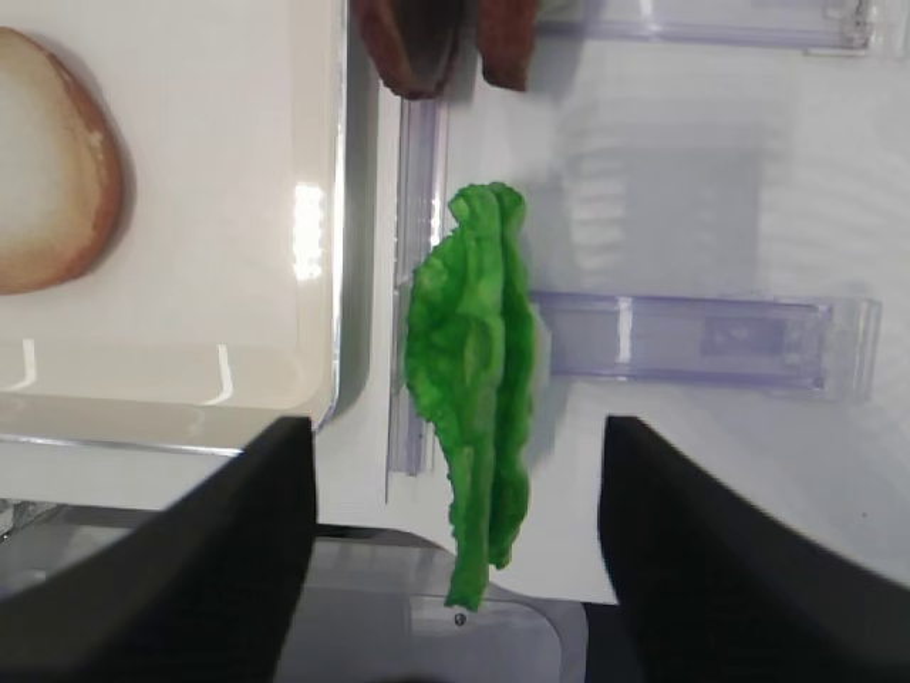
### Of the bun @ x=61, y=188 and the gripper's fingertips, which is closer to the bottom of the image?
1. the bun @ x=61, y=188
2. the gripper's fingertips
2

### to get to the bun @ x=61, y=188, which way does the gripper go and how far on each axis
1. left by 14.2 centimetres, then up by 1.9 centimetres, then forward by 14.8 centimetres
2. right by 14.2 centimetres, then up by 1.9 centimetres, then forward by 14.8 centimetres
1

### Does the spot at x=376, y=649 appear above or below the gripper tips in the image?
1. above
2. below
2

